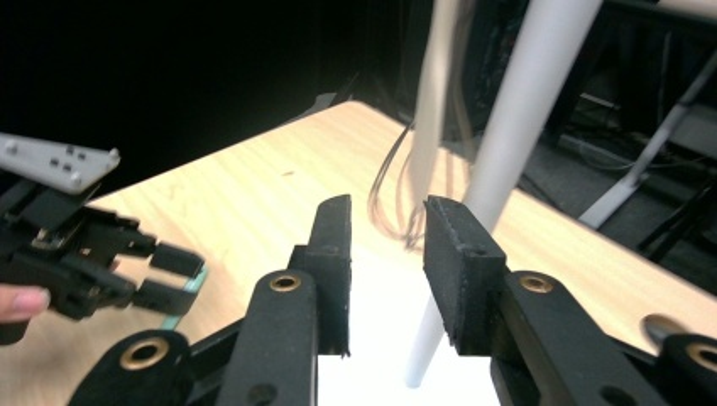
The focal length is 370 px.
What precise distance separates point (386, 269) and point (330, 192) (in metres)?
0.143

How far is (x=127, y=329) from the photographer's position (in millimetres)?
335

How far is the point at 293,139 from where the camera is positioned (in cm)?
57.7

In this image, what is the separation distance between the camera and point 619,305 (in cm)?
37.5

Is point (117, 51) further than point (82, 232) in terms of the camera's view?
Yes

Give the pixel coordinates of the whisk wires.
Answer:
(398, 195)

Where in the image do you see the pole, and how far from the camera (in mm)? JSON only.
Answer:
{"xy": [525, 110], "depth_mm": 129}

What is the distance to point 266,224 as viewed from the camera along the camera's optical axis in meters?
0.441

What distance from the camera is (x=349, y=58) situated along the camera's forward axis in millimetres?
1735

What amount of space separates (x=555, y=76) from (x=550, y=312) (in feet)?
0.296

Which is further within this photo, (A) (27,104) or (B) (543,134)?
(B) (543,134)

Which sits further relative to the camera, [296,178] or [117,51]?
[117,51]

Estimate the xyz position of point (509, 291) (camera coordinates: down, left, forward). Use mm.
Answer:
(16, -28, 67)

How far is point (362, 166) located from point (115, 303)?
352 millimetres

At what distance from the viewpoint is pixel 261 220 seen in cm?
44.4

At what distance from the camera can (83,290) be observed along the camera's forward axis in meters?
0.232

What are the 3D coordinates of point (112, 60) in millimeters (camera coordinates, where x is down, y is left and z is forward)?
(-417, 719, 1068)

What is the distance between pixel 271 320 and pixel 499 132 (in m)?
0.114

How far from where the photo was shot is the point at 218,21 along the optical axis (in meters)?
1.227
